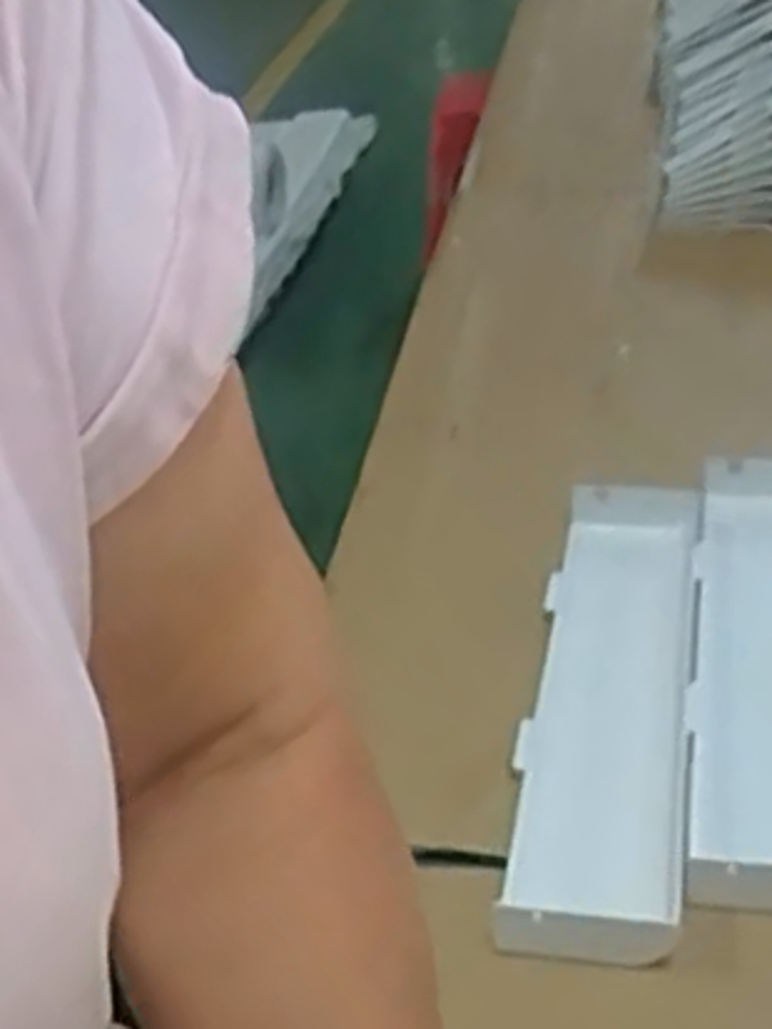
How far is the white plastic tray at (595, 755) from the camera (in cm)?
71.3
